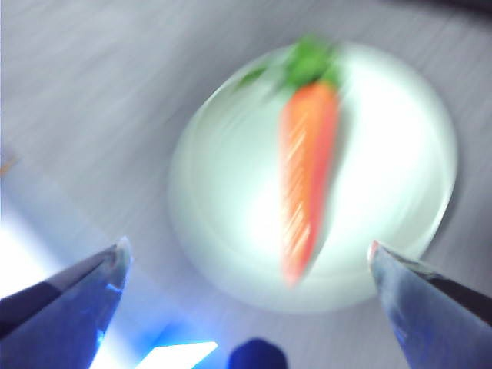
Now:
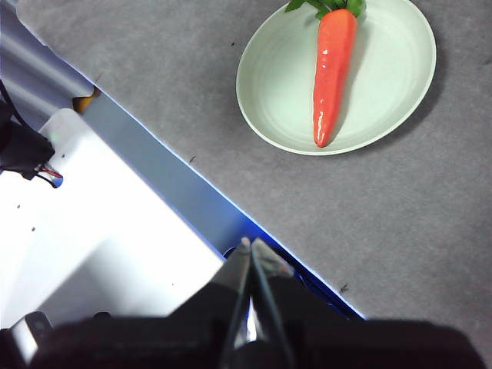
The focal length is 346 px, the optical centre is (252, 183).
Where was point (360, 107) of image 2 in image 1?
[347, 219]
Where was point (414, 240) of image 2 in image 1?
out of view
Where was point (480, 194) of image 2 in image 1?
out of view
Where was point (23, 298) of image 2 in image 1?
out of view
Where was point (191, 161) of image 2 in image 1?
hidden
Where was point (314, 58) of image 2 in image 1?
[283, 141]
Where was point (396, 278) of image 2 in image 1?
out of view
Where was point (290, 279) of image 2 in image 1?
on the gripper
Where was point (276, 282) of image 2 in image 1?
on the gripper
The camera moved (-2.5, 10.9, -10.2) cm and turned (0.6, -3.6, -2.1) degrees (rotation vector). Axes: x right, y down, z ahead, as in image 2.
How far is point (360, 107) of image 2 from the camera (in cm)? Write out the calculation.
In image 1: (347, 219)
Lens distortion: small
Corrected for the turn = (347, 219) rotated by (-0.6, 3.6, 2.1) degrees = (369, 227)
Parallax in y = 227 - 107 = 120 px
Pixels from centre = 227 - 183 = 44 px
Depth = (focal length * move down - pixels from centre * move ahead) / parallax = (346 * 10.9 - 44 * (-10.2)) / 120 = (3771.4 - (-448.8)) / 120 = 4220.2 / 120 = 35.2 cm
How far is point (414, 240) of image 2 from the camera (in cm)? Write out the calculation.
In image 1: out of view, so can't triangulate
Estimated depth: about 30.0 cm
